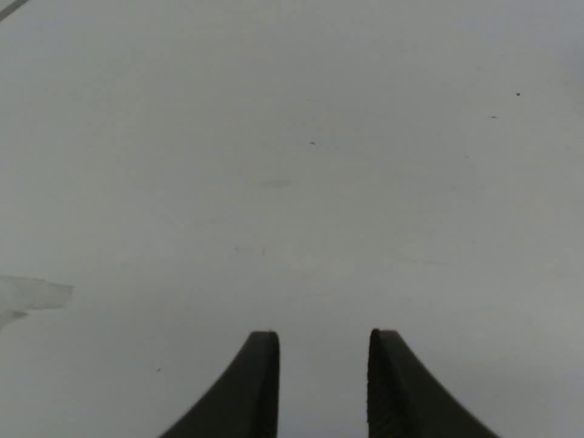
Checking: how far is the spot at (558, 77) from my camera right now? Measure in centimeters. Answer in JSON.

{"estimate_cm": 48.1}

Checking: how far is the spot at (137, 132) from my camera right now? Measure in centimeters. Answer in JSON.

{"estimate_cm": 36.9}

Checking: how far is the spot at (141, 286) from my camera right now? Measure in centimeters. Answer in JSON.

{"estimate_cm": 27.2}

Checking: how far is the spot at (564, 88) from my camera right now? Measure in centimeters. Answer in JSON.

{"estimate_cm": 46.9}

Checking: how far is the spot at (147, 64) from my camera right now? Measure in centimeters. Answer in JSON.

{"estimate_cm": 44.1}

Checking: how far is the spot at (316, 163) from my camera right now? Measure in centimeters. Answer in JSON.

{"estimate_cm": 35.9}

